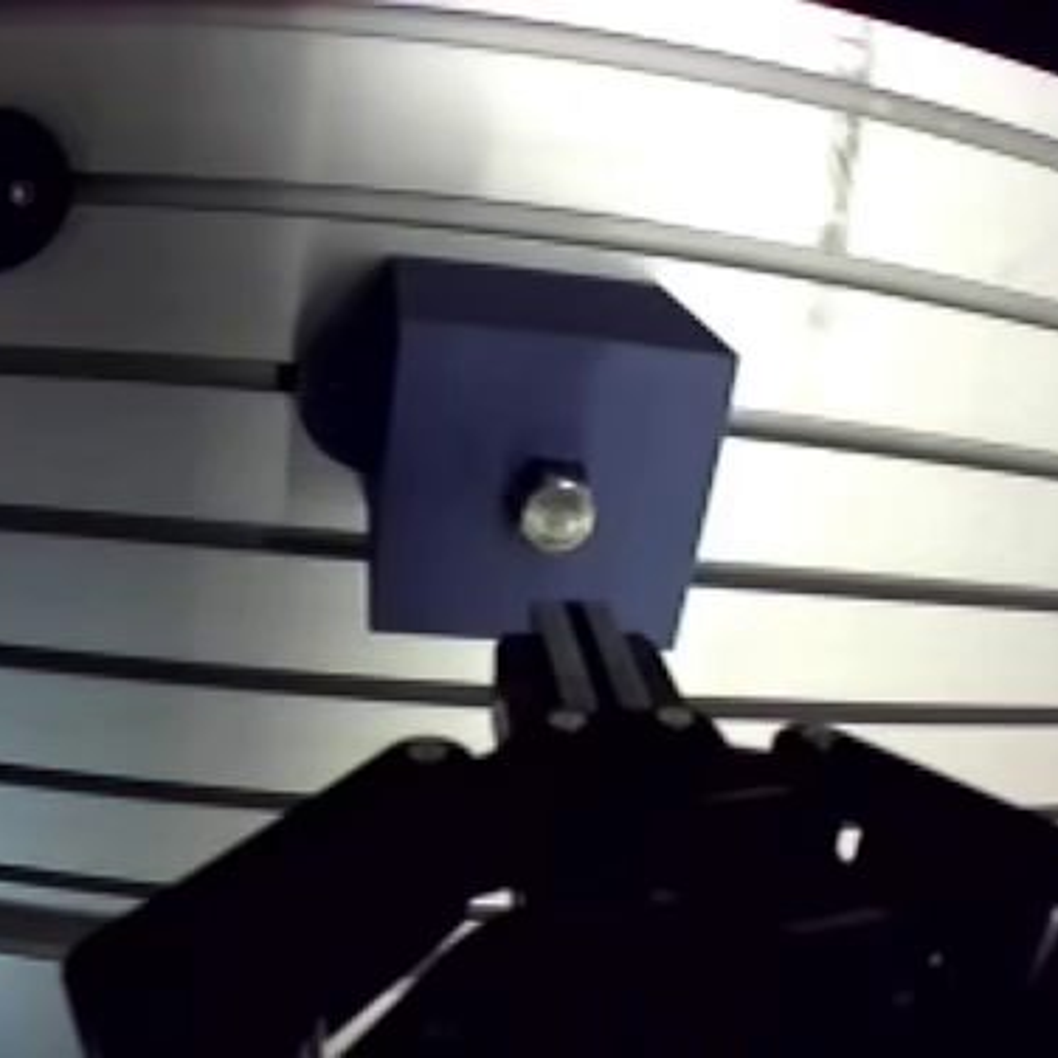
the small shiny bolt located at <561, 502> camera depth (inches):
9.1
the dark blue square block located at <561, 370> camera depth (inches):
8.8
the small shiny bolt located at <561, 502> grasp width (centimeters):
1.6
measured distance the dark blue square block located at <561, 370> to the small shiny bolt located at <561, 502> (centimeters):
2.9
